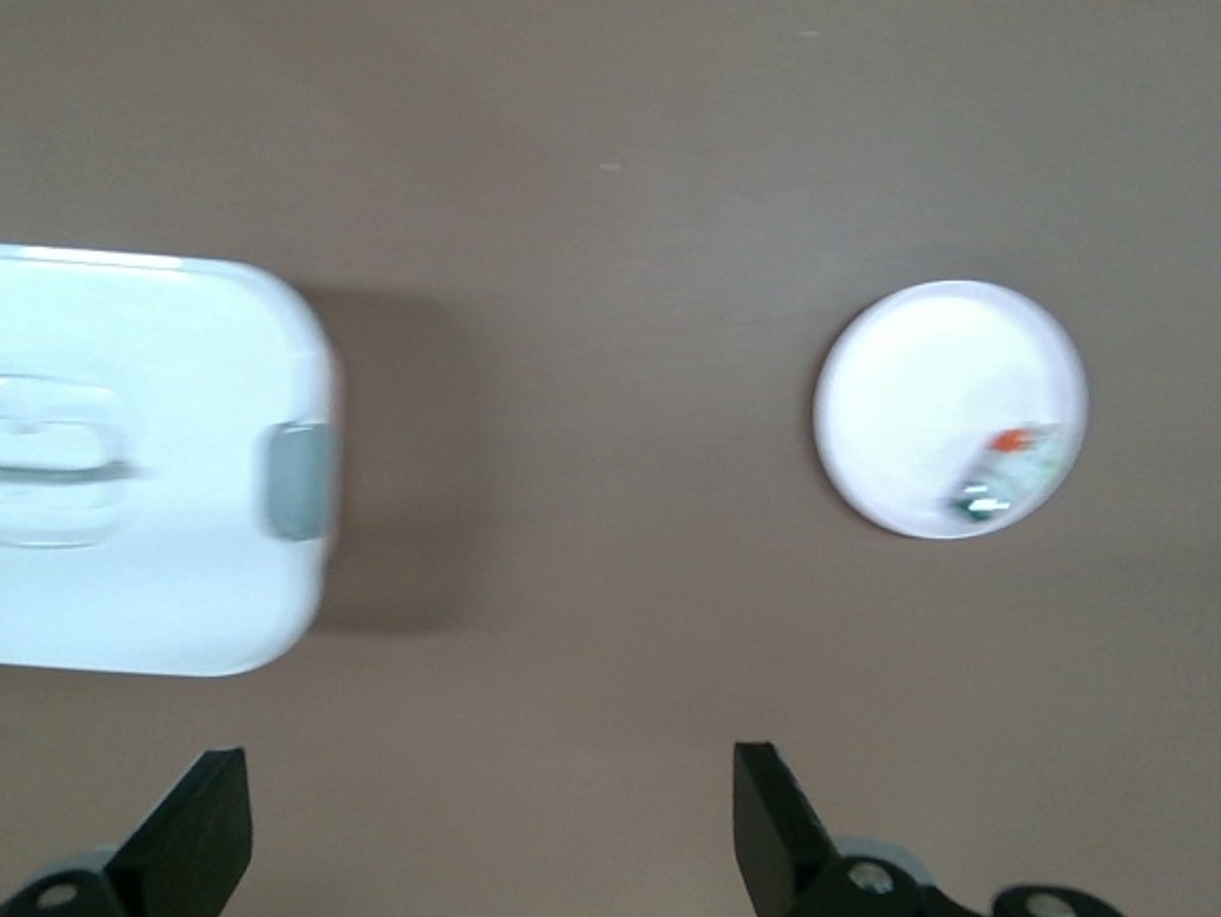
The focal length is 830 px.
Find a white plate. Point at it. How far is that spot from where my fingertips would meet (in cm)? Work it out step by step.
Where the fingertips would meet: at (490, 762), depth ~ 16.4 cm
White plate: at (949, 364), depth ~ 59.7 cm
Forward = object depth - fingertip depth = 59.7 - 16.4 = 43.3 cm
Right of the fingertips ~ 30.6 cm
Down from the fingertips ~ -13.1 cm
Distance = sqrt(forward**2 + right**2 + down**2) = sqrt(43.3**2 + 30.6**2 + (-13.1)**2) = 54.6 cm
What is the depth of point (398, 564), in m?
0.625
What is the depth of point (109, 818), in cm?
65.1
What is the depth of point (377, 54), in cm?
58.7
